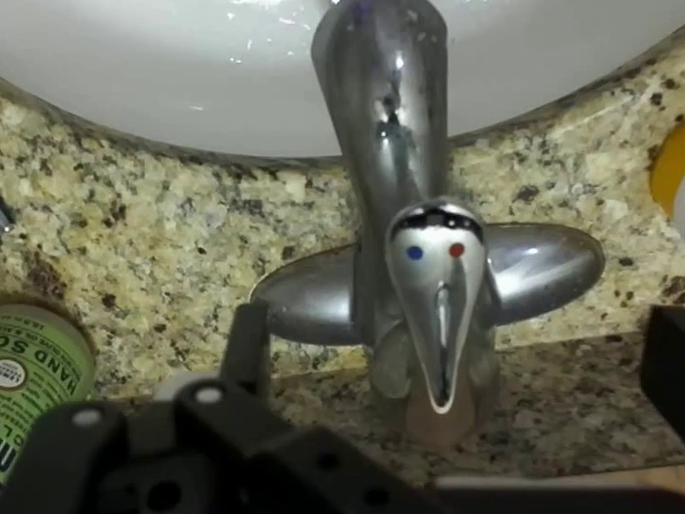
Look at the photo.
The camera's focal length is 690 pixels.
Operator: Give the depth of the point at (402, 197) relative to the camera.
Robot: It's roughly 21.3 centimeters from the lens.
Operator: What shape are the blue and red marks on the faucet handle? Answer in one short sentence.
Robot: The marks are round.
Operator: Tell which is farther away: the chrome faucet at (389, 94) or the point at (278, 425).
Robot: The chrome faucet at (389, 94) lies farther out.
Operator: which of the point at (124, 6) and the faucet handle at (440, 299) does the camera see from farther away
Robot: That would be the point at (124, 6).
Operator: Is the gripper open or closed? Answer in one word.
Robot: Open
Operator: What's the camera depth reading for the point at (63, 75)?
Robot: About 28.4 centimeters.
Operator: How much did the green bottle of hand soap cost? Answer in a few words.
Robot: Can't tell from the photo.
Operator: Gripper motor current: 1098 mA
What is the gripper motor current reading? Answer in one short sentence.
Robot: The gripper motor current is 1098 mA.
